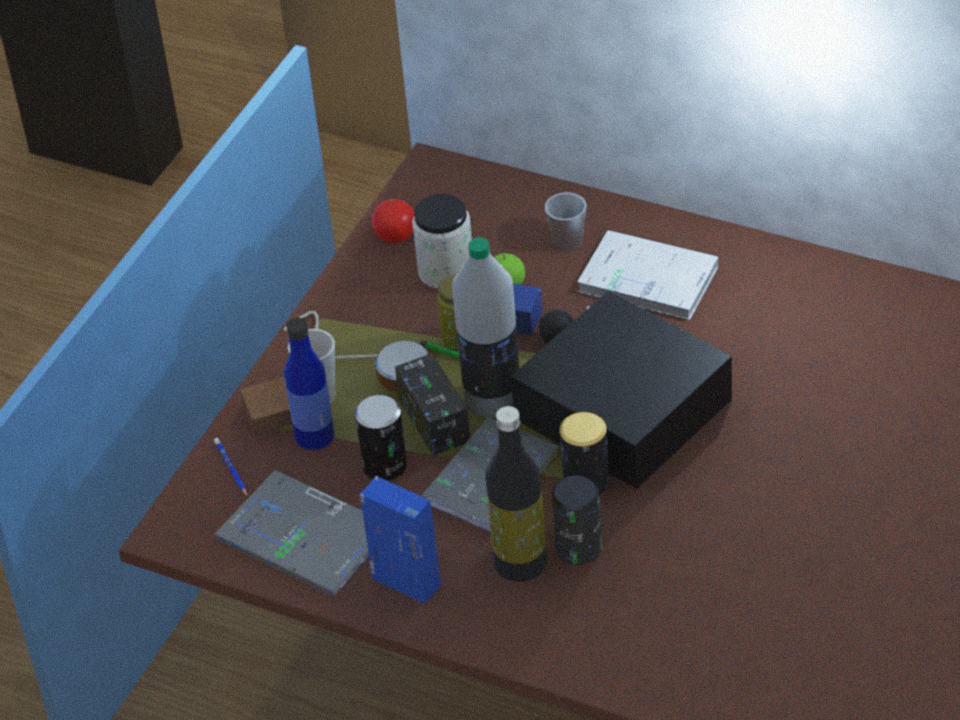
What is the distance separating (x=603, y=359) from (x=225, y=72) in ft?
6.474

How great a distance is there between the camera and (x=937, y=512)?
3.740 meters

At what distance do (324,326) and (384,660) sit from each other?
2.149 ft

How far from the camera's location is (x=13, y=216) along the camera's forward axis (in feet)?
17.427

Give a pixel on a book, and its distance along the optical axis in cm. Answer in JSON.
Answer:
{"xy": [299, 532], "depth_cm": 377.9}

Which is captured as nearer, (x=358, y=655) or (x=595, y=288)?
(x=595, y=288)

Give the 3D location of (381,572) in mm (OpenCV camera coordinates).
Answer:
(-139, 300, 3696)

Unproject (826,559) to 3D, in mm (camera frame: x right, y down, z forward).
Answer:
(488, 281, 3691)

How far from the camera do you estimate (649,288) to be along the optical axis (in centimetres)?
407.8

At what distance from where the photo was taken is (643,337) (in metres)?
3.899

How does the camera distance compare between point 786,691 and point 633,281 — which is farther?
point 633,281

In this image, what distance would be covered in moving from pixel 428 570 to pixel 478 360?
0.359 meters

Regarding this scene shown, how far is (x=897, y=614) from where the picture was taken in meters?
3.612

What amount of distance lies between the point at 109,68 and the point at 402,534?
1861 millimetres

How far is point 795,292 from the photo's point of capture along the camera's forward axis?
408.2 centimetres

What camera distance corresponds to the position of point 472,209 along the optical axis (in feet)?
14.018

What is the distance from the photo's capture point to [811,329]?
402.1 centimetres

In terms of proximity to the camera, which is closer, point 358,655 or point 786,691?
point 786,691
